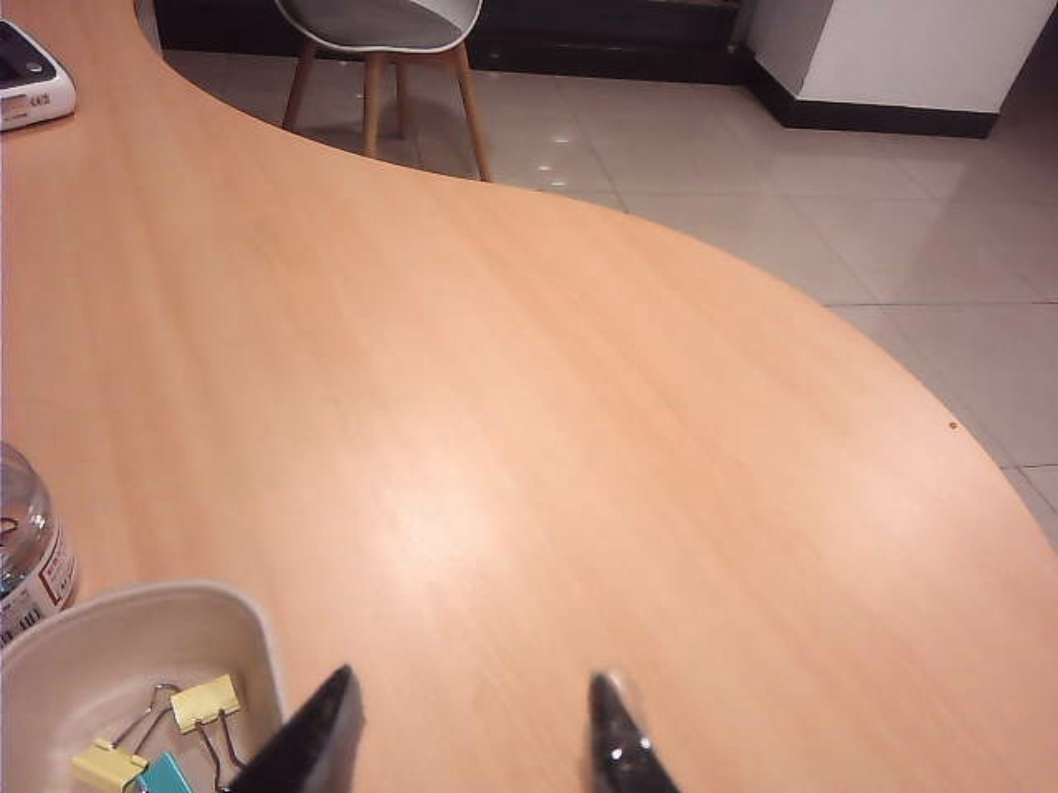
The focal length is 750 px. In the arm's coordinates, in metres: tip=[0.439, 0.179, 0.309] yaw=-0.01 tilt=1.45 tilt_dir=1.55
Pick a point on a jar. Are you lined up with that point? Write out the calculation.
Jar: at (38, 565)
Spot straight below the gripper: below the image
Error right in the image ≈ -0.202 m
Error up in the image ≈ 0.161 m
Image right, in the arm's axes = (cos(yaw), sin(yaw)) = (cos(-0.01), sin(-0.01)) = (1.000, -0.010)
Image up, in the arm's axes = (-sin(yaw), cos(yaw)) = (0.010, 1.000)
Move = error right * image right + error up * image up = -0.202 * (1.000, -0.010) + 0.161 * (0.010, 1.000) = (-0.200, 0.163) m
Goal = tip + move = (0.439, 0.179) + (-0.200, 0.163) = (0.239, 0.342) m
Length of the move = sqrt((-0.200)^2 + 0.163^2) = 0.258 m
Lined up (within 0.02 m)? 0.258 >= 0.02, so no
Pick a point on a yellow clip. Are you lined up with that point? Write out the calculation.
Yellow clip: at (195, 706)
Spot straight below the gripper: below the image
Error right in the image ≈ -0.121 m
Error up in the image ≈ 0.119 m
Image right, in the arm's axes = (cos(yaw), sin(yaw)) = (cos(-0.01), sin(-0.01)) = (1.000, -0.010)
Image up, in the arm's axes = (-sin(yaw), cos(yaw)) = (0.010, 1.000)
Move = error right * image right + error up * image up = -0.121 * (1.000, -0.010) + 0.119 * (0.010, 1.000) = (-0.120, 0.120) m
Goal = tip + move = (0.439, 0.179) + (-0.120, 0.120) = (0.319, 0.299) m
Length of the move = sqrt((-0.120)^2 + 0.120^2) = 0.170 m
Lined up (within 0.02 m)? 0.170 >= 0.02, so no
